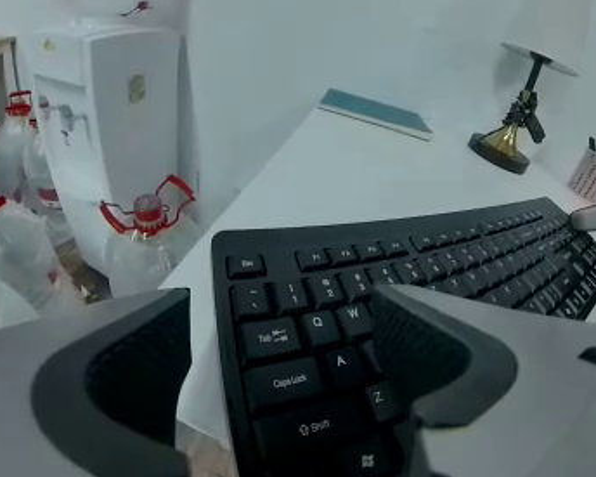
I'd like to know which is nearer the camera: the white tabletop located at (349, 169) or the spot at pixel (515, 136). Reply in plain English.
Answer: Out of the white tabletop located at (349, 169) and the spot at pixel (515, 136), closest to the camera is the white tabletop located at (349, 169).
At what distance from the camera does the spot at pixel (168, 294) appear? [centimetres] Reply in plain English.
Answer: Seen from the camera, the spot at pixel (168, 294) lies at a depth of 8.8 cm.
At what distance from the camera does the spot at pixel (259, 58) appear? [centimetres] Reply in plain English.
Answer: The spot at pixel (259, 58) appears at a camera distance of 51.2 cm.
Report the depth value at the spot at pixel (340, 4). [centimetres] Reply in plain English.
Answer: In this image, the depth of the spot at pixel (340, 4) is roughly 39.1 cm.
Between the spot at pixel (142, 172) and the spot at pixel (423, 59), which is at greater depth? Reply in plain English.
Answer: Between the spot at pixel (423, 59) and the spot at pixel (142, 172), the one that lies farther from the camera is the spot at pixel (142, 172).
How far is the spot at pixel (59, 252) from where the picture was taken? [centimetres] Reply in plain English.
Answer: The spot at pixel (59, 252) lies at roughly 91.5 cm from the camera.
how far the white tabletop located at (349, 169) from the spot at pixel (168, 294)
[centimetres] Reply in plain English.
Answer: Between the white tabletop located at (349, 169) and the spot at pixel (168, 294), the distance is 24.5 cm.
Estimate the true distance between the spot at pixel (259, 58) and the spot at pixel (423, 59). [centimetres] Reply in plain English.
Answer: The actual distance between the spot at pixel (259, 58) and the spot at pixel (423, 59) is close to 38.3 cm.
